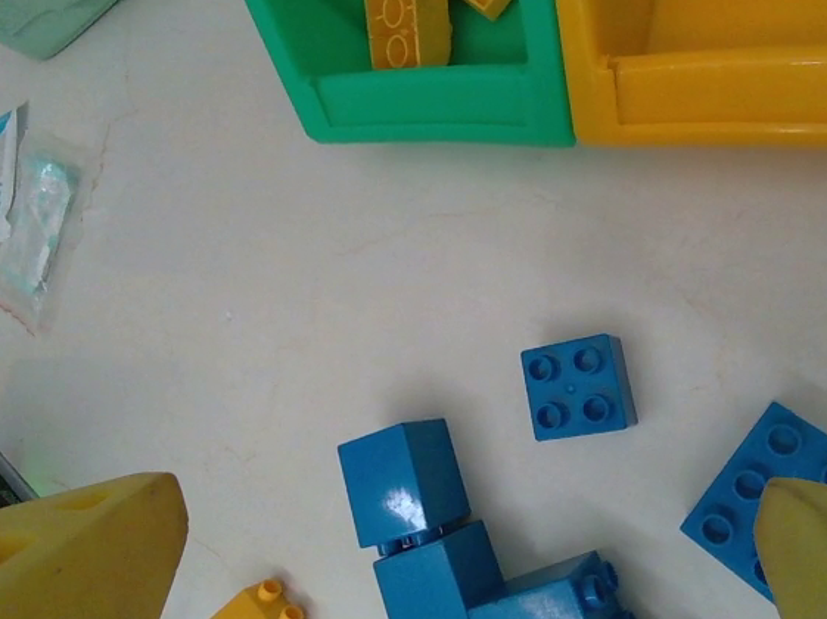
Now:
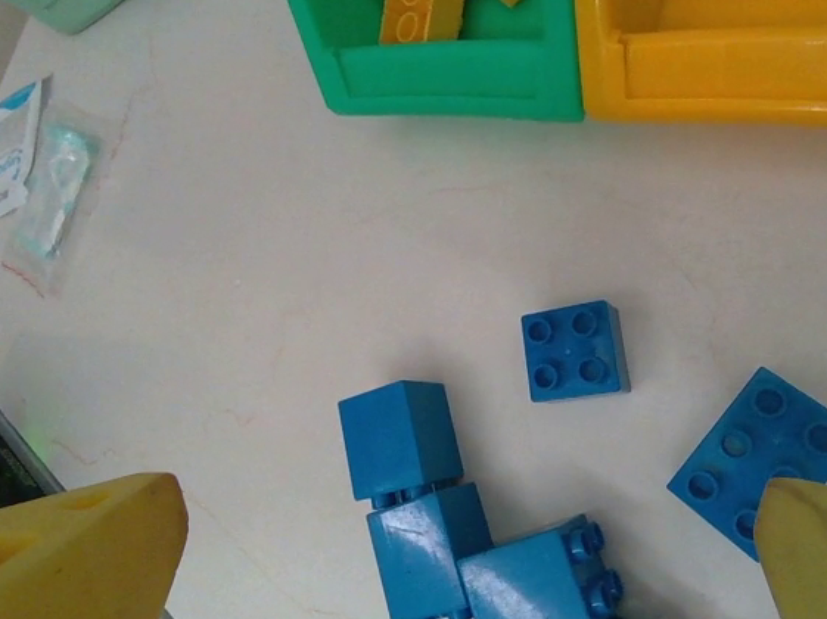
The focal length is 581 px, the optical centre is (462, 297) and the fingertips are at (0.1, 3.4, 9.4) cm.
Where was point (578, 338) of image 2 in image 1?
[581, 375]
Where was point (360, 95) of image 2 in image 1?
[341, 123]
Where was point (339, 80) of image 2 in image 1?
[318, 109]
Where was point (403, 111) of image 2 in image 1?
[386, 138]
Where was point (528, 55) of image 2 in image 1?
[514, 81]
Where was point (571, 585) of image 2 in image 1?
out of view
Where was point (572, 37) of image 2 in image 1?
[559, 63]
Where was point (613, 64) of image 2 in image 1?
[603, 89]
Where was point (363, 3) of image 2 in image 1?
[340, 28]
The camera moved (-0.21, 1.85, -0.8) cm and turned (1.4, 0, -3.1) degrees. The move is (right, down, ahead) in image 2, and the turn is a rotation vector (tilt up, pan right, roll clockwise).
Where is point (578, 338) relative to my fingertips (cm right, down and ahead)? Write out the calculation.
Match in image 1: (581, 375)
Lens distortion: small
Without the rotation = (581, 375) rotated by (-1.4, 0, 3.1) degrees = (577, 396)
Disparity in y = 396 - 338 = 58 px
Pixels from centre = 396 - 297 = 99 px
Depth = (focal length * move down - pixels from centre * move ahead) / disparity = (581 * 1.85 - 99 * (-0.8)) / 58 = (1074.85 - (-79.2)) / 58 = 1154.05 / 58 = 19.9 cm
Right of the camera = (x - centre x) * depth / focal length = (578 - 462) * 19.9 / 581 = 4.0 cm
Down from the camera = (y - centre y) * depth / focal length = (338 - 297) * 19.9 / 581 = 1.4 cm
From the fingertips = (right, down, depth) - fingertips = (4.0, 1.4, 19.9) - (0.1, 3.4, 9.4) = (3.9, -2.0, 10.5) cm
If I closed now, would that point be between the fingertips? no
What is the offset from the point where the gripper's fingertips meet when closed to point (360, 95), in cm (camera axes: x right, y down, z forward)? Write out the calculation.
Match in image 1: (341, 123)
Lens distortion: small
Without the rotation = (341, 123) rotated by (-1.4, 0, 3.1) degrees = (351, 132)
Disparity in y = 132 - 95 = 37 px
Pixels from centre = 132 - 297 = -165 px
Depth = (focal length * move down - pixels from centre * move ahead) / disparity = (581 * 1.85 - (-165) * (-0.8)) / 37 = (1074.85 - 132) / 37 = 942.85 / 37 = 25.5 cm
Right of the camera = (x - centre x) * depth / focal length = (360 - 462) * 25.5 / 581 = -4.5 cm
Down from the camera = (y - centre y) * depth / focal length = (95 - 297) * 25.5 / 581 = -8.9 cm
From the fingertips = (right, down, depth) - fingertips = (-4.5, -8.9, 25.5) - (0.1, 3.4, 9.4) = (-4.6, -12.3, 16.1) cm
If I closed now, would that point be between the fingertips? no
